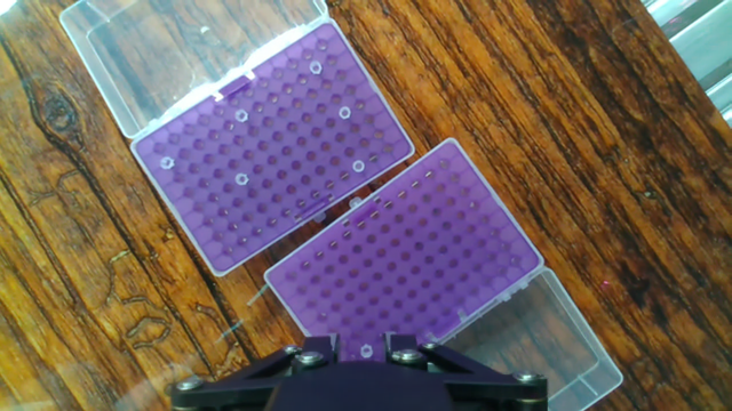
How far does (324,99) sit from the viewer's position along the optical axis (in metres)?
0.265

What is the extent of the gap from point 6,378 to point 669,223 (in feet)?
1.349

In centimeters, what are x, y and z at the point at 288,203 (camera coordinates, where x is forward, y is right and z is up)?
(26.6, -4.2, -0.1)

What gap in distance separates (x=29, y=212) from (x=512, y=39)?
30.7 cm

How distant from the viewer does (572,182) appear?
313 mm

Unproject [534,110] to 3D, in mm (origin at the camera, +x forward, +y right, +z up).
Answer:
(312, 99, 55)

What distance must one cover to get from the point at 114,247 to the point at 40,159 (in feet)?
0.223

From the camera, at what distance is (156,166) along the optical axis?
26.4cm

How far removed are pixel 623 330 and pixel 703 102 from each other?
0.146m

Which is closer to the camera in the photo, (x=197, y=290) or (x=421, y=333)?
(x=421, y=333)

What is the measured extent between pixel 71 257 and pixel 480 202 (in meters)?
0.242

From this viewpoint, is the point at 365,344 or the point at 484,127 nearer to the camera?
the point at 365,344

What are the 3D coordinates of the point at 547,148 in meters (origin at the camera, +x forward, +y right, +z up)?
(0.312, 0.107, 0.031)

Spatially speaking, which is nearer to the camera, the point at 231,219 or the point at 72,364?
the point at 231,219

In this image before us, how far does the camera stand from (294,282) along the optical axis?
0.866 ft

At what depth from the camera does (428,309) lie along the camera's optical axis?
268mm

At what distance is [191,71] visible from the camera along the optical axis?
1.007 ft

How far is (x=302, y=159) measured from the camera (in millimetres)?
265

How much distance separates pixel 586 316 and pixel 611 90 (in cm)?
13.8

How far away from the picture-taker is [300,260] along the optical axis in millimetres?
265

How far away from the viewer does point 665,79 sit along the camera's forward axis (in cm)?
31.3
